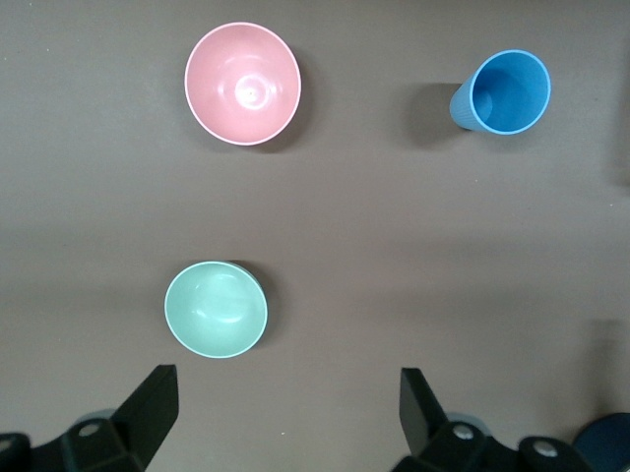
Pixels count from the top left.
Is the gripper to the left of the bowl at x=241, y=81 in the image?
No
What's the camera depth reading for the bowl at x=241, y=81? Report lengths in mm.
478
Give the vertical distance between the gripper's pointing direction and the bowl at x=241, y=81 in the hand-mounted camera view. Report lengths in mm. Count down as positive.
-219
